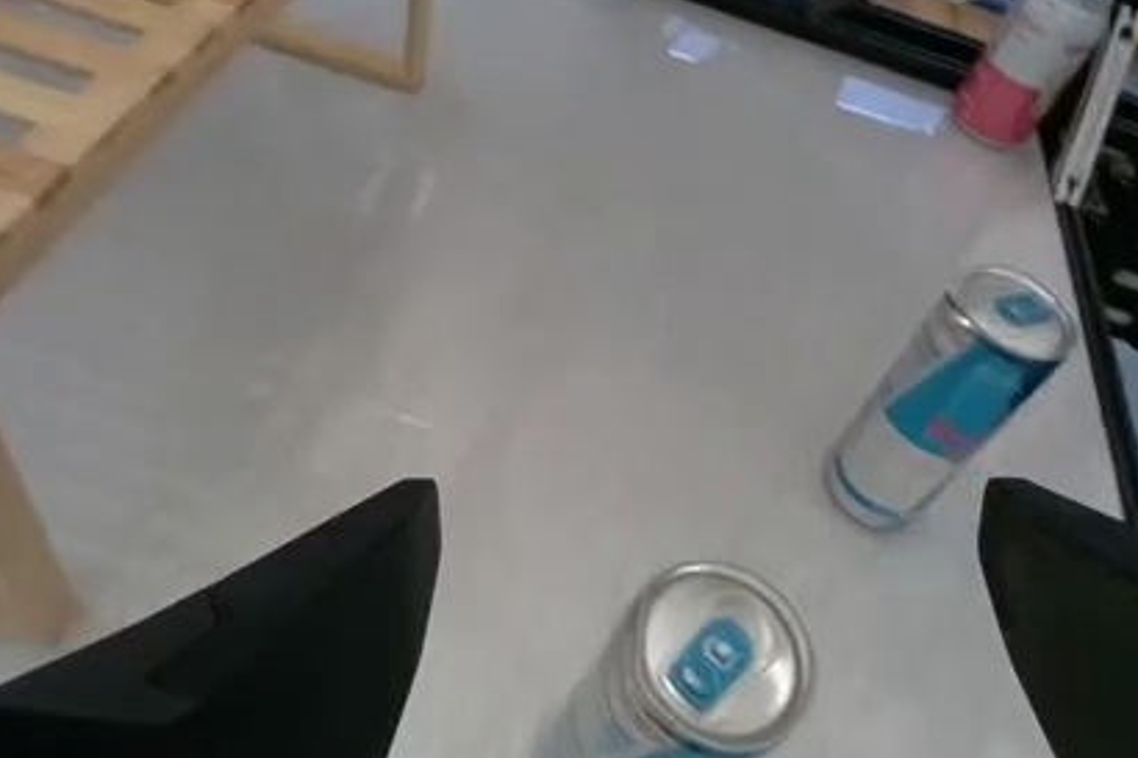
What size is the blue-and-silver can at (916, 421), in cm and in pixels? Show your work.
Actual size ≈ 13.8 cm
Edges: (839, 504), (1041, 287)
Apparent size = √((1041 − 839)² + (504 − 287)²) = 296 px
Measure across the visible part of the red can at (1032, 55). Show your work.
Actual size ≈ 5.9 cm
Edges: (1000, 34), (1067, 79)
Apparent size = √((1067 − 1000)² + (79 − 34)²) = 81 px
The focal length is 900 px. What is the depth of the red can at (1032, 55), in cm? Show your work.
Distance = focal length × actual size ÷ apparent size = 900 × 5.9 ÷ 81 = 65.6 cm
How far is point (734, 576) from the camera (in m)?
0.247
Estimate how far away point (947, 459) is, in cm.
39.0
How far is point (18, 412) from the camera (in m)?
0.367
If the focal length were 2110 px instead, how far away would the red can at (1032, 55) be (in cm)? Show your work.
Distance = focal length × actual size ÷ apparent size = 2110 × 5.9 ÷ 81 = 153.7 cm
